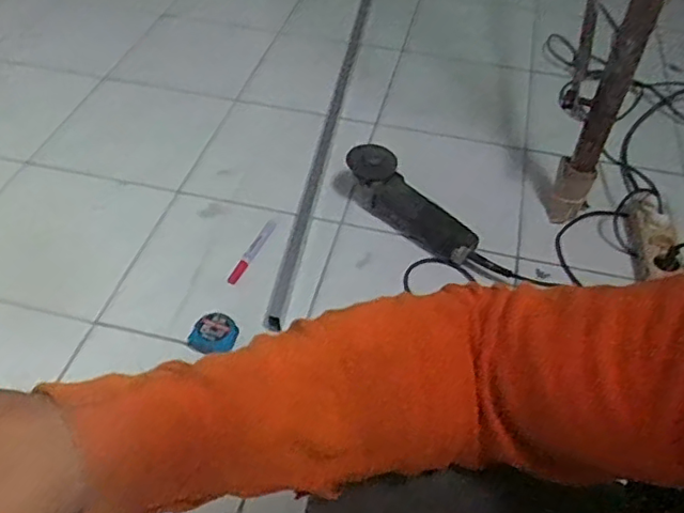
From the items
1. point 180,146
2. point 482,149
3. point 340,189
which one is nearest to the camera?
point 340,189

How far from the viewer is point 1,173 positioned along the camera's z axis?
1.217m

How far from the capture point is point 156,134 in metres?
1.419

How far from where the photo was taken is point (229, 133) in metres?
1.407

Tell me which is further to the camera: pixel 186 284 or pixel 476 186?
pixel 476 186

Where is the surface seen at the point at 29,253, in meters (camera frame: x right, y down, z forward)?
(-0.542, -0.005, 1.112)

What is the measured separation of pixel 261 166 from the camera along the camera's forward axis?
1.410 meters

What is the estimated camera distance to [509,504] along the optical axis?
0.375 m

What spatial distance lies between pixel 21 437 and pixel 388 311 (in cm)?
20.0

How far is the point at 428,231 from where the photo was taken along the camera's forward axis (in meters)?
1.063

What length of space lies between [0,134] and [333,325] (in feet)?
4.790

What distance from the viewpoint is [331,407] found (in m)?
0.309

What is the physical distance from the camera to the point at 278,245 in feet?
3.450

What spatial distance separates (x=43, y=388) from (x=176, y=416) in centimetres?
5.8

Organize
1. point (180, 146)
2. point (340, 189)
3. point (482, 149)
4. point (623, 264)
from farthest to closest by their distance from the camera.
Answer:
1. point (180, 146)
2. point (482, 149)
3. point (340, 189)
4. point (623, 264)

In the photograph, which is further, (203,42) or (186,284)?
(203,42)

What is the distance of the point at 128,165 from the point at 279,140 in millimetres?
356

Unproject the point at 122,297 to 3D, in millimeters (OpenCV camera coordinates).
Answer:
(-339, 64, 991)

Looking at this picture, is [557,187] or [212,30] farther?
[212,30]

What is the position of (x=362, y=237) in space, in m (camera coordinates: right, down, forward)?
(0.035, -0.031, 1.078)

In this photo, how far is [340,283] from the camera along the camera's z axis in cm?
108.0

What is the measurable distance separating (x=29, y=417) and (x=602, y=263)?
931 millimetres

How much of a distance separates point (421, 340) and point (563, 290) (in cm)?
8.0
